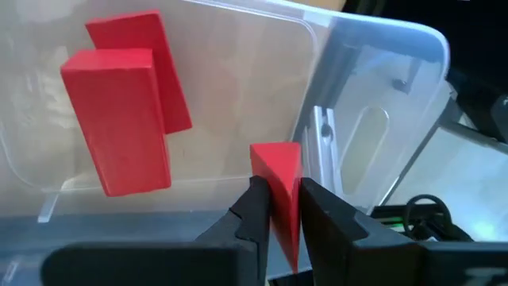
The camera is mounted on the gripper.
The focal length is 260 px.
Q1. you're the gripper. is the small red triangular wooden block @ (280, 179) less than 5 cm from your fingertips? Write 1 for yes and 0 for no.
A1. 1

